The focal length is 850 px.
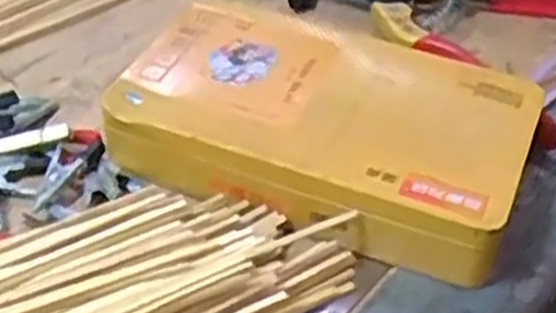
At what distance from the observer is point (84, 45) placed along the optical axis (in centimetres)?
47.7

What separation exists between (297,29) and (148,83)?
82 millimetres

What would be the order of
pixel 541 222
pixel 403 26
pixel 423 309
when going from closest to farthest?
pixel 423 309, pixel 541 222, pixel 403 26

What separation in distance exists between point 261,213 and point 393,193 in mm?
62

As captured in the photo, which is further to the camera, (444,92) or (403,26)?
(403,26)

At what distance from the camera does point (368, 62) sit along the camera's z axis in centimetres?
40.5

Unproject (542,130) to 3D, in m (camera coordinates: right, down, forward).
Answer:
(0.129, -0.013, 0.415)

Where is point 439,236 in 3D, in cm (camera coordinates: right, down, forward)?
(6.5, 3.2, 34.1)

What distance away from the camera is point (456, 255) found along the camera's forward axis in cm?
34.5

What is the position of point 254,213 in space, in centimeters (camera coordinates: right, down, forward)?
(-1.0, 2.5, 37.3)

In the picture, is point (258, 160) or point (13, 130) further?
point (13, 130)

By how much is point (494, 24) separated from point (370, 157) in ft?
0.605

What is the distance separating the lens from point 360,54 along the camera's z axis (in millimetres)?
412

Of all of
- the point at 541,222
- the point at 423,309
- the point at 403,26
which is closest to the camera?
the point at 423,309

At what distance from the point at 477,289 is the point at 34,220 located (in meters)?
0.192

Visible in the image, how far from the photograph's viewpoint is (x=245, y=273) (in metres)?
0.321

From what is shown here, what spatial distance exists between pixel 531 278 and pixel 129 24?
0.861 ft

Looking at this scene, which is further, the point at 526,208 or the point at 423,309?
the point at 526,208

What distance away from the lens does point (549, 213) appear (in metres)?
0.393

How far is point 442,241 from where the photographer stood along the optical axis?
0.342m

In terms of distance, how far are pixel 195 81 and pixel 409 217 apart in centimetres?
11.9

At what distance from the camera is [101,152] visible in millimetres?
400

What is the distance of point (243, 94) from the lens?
1.258ft
